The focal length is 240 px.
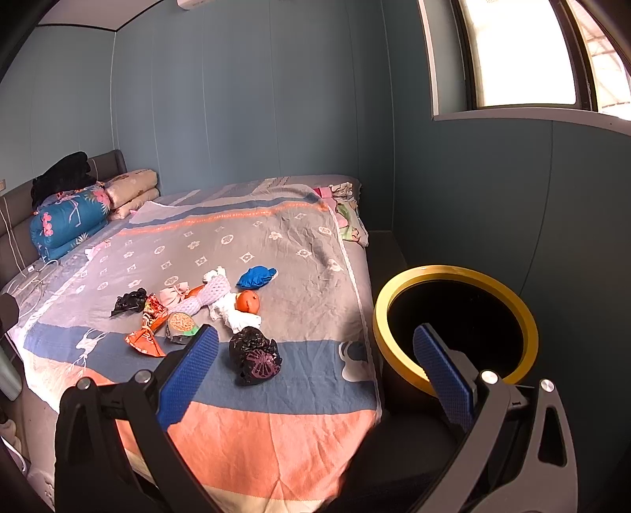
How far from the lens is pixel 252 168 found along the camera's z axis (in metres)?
1.79

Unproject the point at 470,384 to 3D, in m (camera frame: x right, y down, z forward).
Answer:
(0.053, 0.044, 0.063)

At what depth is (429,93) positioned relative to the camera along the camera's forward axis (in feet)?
2.54

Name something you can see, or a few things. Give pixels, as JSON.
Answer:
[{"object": "window", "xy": [521, 55]}]

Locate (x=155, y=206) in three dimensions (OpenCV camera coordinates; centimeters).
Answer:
(-89.5, -27.6, 110.7)

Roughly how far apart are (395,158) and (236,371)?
5.599ft

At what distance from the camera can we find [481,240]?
0.56 m

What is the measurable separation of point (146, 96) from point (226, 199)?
69.54 inches

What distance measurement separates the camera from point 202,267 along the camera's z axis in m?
0.63

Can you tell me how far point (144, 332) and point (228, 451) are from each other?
0.27 metres

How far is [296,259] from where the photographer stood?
2.039 feet

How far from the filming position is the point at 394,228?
1772 millimetres

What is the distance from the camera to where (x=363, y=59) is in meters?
1.29

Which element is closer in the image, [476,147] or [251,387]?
[251,387]

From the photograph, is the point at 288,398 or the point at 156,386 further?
the point at 288,398

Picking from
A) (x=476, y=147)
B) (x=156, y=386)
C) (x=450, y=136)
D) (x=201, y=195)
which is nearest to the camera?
(x=156, y=386)

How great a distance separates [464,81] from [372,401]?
1159 mm

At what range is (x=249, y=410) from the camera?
0.858ft
